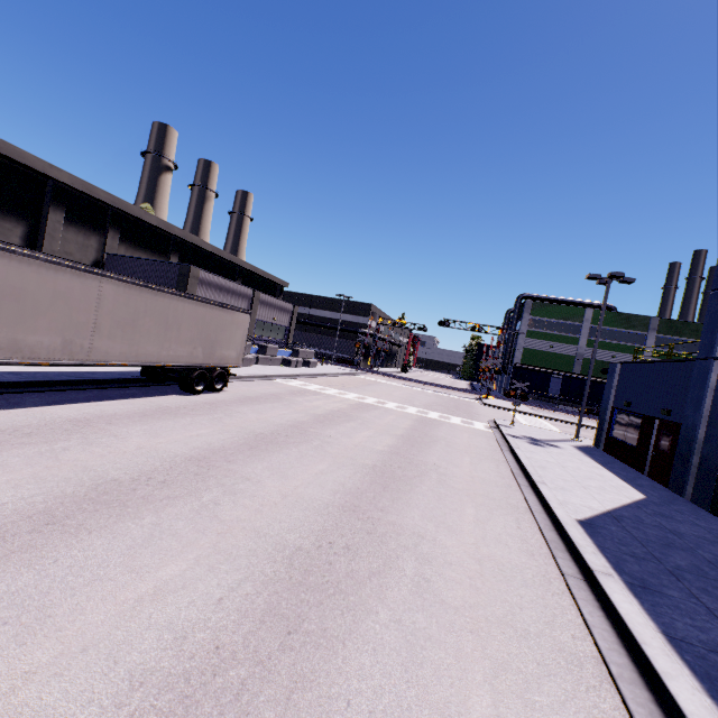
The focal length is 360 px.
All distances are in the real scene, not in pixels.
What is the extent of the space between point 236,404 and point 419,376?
65.2 metres

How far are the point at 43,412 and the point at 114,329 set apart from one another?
293cm

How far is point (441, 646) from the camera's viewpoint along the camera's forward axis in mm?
4125

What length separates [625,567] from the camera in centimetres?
640

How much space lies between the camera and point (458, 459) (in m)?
12.8

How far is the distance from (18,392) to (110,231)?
2144 cm

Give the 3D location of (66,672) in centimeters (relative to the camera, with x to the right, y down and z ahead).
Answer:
(-249, 267, 306)

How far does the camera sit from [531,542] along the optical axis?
286 inches

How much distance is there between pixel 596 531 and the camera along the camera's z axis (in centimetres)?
783

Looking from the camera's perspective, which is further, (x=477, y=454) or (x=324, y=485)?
(x=477, y=454)

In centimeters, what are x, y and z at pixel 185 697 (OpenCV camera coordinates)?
(-147, 287, 305)

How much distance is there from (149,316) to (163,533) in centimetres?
902

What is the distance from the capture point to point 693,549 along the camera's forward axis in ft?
25.8

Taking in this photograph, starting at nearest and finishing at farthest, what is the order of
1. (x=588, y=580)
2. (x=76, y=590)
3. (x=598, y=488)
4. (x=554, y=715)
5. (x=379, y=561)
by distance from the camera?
(x=554, y=715)
(x=76, y=590)
(x=379, y=561)
(x=588, y=580)
(x=598, y=488)

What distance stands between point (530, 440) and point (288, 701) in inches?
708

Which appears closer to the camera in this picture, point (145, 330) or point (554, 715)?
point (554, 715)

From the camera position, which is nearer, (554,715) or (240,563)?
(554,715)

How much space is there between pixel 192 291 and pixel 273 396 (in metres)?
12.2

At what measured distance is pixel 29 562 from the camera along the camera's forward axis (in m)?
4.20

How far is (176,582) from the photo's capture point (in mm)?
4328

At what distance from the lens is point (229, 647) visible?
3592 millimetres

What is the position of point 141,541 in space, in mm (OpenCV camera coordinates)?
(-3007, 2525, 4973)

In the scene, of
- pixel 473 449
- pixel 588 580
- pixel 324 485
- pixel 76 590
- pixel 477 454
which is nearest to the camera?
pixel 76 590
